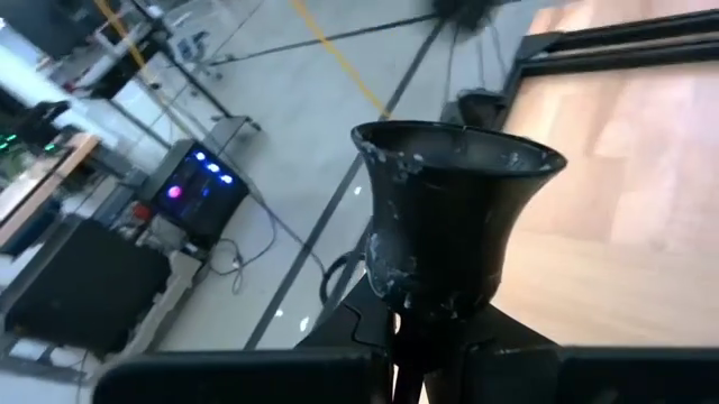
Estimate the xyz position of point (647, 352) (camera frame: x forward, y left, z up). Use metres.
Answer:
(0.035, -0.028, -0.014)

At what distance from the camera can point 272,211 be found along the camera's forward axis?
218.7 centimetres

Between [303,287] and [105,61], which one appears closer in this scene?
[303,287]

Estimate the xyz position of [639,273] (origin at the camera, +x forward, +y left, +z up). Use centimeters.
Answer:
(34.4, -26.5, -6.4)

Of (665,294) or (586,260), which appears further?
(586,260)

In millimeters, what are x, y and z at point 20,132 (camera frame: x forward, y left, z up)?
(1989, 1886, 404)

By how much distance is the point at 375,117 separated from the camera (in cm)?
222.2

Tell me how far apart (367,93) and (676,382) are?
2.468 metres

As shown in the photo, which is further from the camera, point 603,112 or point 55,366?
point 55,366

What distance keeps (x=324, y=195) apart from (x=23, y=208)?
1.461m

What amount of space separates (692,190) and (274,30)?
14.694 ft

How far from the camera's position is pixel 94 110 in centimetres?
252.0

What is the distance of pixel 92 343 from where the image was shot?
1.824m

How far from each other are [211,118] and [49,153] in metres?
1.384

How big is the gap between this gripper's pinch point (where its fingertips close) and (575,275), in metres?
0.340

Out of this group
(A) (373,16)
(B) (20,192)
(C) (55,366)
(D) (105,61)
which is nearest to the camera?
(B) (20,192)

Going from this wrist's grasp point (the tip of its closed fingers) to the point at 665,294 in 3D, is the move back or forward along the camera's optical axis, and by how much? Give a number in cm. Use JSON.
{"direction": "forward", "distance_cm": 21.5}

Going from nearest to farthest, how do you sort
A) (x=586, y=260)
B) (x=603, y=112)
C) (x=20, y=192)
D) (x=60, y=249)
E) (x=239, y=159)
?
(x=586, y=260) → (x=603, y=112) → (x=60, y=249) → (x=20, y=192) → (x=239, y=159)

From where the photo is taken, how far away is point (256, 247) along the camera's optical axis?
6.782 ft

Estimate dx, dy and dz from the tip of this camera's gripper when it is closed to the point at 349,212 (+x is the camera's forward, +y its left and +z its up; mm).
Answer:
(1739, 72, -15)

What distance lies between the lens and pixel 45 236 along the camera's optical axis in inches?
79.98

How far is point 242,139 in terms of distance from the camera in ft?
9.730

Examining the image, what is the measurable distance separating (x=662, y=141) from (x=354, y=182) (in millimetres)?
1611

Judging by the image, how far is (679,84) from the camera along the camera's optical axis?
434 mm

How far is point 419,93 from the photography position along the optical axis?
2142 mm

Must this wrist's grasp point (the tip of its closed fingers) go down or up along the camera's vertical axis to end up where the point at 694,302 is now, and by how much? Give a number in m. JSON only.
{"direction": "down", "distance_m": 0.065}

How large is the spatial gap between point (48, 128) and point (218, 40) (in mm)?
2860
